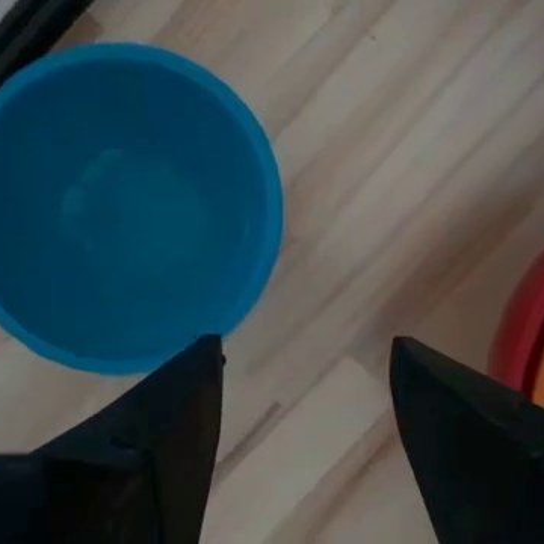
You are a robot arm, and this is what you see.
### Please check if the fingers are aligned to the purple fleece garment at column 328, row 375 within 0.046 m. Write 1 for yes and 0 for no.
no purple fleece garment in view

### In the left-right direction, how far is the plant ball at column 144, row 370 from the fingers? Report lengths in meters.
no plant ball in this image

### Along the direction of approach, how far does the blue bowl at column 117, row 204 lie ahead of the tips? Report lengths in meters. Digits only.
0.172

